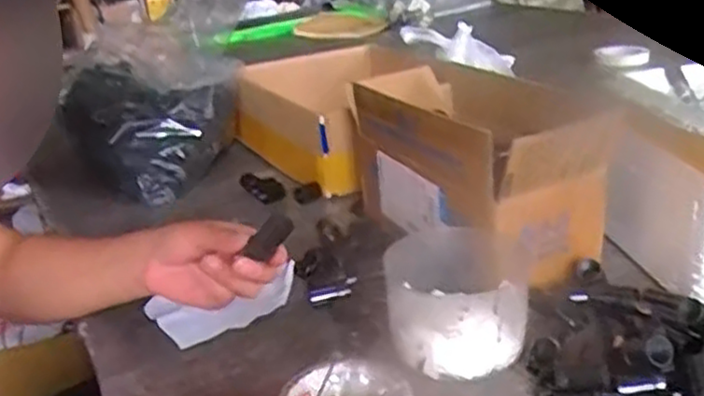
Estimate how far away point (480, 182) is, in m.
0.656
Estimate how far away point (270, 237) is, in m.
0.555
